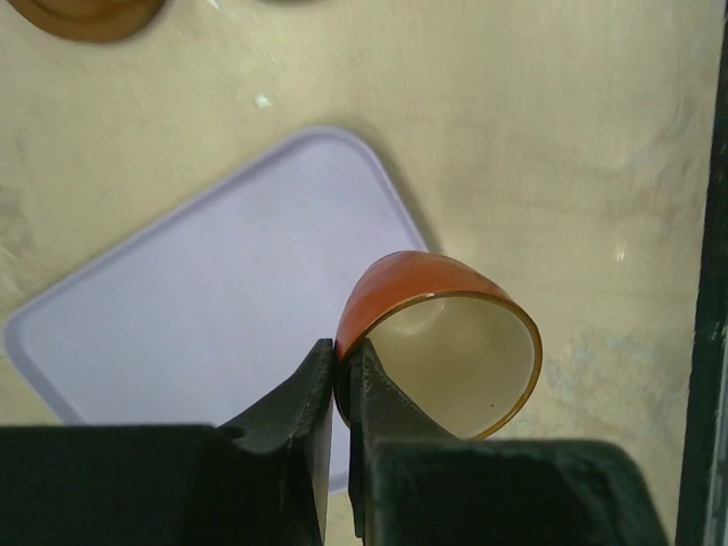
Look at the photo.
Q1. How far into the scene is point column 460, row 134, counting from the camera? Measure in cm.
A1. 23.3

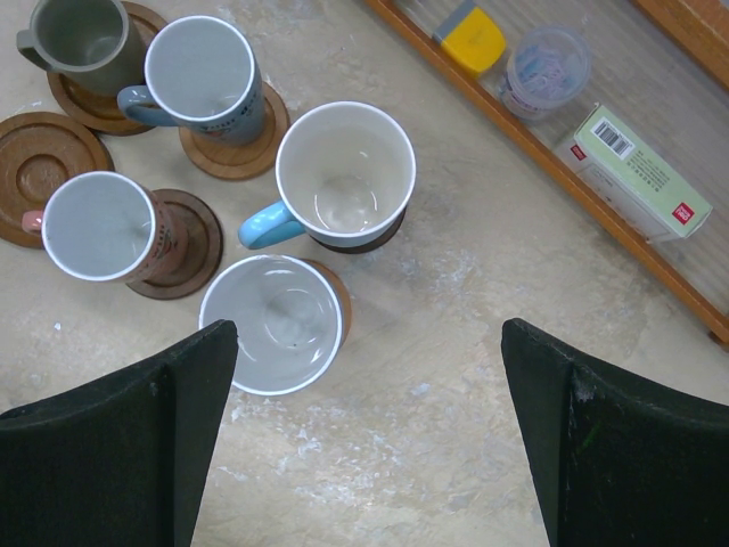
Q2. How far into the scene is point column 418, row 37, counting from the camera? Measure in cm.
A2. 35.6

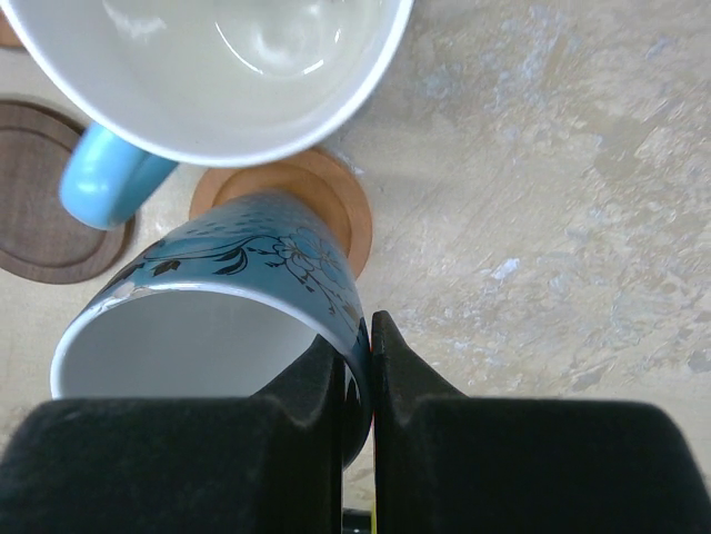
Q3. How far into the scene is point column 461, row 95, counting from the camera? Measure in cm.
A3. 19.5

